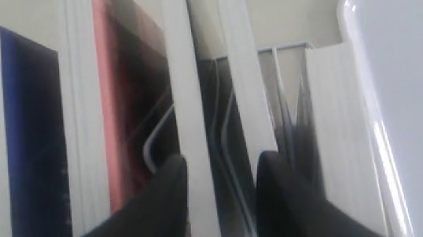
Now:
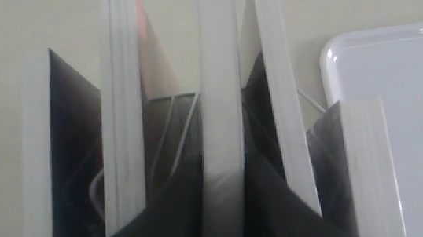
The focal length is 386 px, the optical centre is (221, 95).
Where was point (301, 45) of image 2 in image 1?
out of view
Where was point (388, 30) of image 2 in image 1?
out of view
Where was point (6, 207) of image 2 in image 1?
hidden
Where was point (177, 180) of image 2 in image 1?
on the gripper
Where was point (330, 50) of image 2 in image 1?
out of view
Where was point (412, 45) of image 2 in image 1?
out of view
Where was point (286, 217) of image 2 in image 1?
on the gripper
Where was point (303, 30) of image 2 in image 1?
out of view
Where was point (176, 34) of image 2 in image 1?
out of view
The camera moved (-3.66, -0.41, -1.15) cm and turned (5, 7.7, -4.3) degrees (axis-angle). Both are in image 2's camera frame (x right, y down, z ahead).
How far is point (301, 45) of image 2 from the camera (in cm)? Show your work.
In image 1: out of view, so can't triangulate
Estimated depth ≈ 39.5 cm
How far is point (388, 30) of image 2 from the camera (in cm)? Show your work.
In image 1: out of view, so can't triangulate
Estimated depth ≈ 38.8 cm
